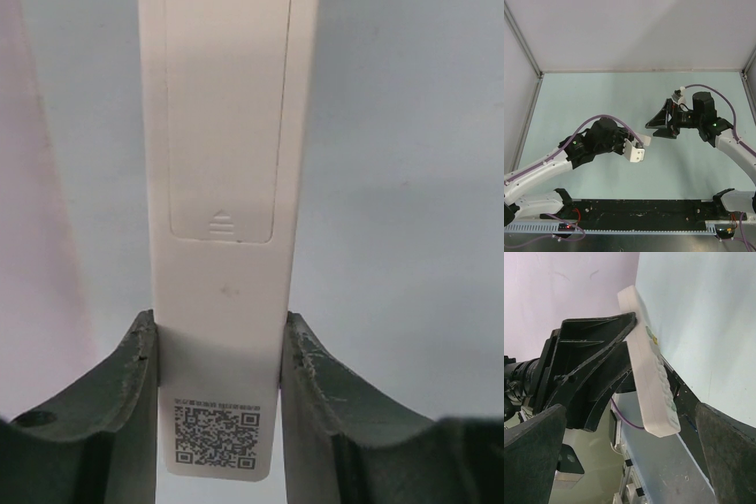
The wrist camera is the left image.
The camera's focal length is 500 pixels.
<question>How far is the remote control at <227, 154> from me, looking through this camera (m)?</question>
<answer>0.110 meters</answer>
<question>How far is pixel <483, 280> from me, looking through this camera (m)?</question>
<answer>0.287 meters</answer>
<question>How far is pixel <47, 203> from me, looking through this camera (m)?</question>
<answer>0.636 meters</answer>
